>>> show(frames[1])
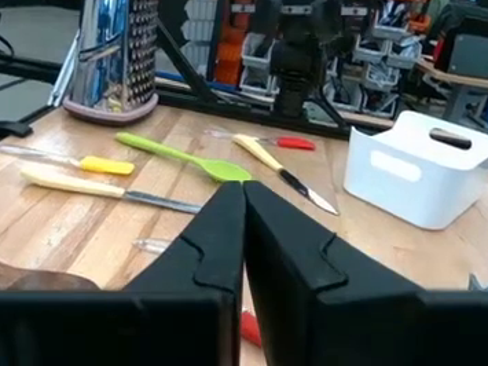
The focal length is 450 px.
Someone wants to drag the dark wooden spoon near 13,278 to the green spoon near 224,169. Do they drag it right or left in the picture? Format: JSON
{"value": "right"}

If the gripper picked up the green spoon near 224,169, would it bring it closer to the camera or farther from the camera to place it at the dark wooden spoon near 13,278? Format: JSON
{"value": "closer"}

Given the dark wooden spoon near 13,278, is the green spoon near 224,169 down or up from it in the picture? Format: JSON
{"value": "up"}

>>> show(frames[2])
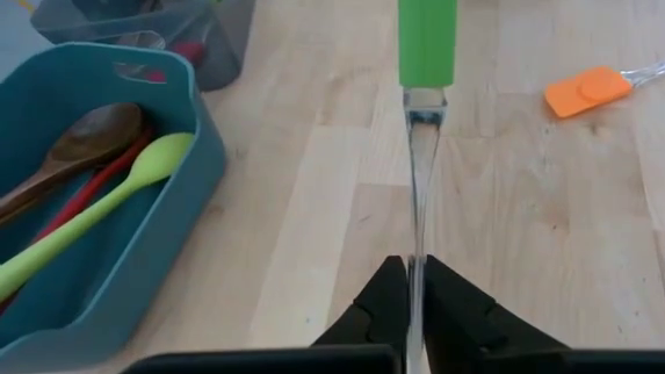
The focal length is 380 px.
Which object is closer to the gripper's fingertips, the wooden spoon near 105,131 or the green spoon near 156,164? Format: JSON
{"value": "green spoon"}

